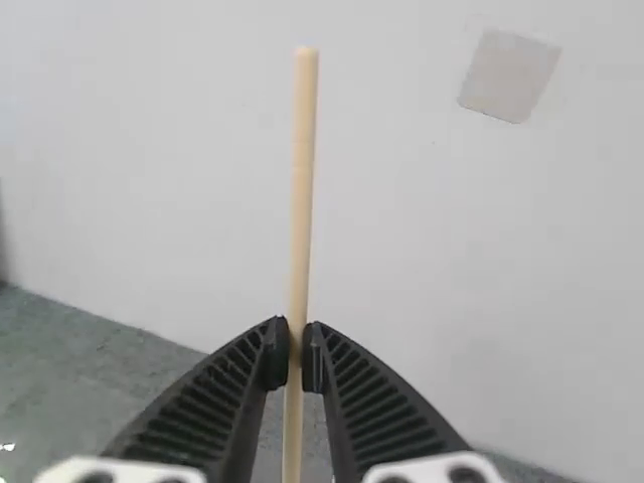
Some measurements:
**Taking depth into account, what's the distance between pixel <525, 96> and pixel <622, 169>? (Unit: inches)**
3.5 inches

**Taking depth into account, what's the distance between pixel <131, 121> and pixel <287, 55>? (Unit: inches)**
6.6 inches

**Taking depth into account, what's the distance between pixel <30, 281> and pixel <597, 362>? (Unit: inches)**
24.5 inches

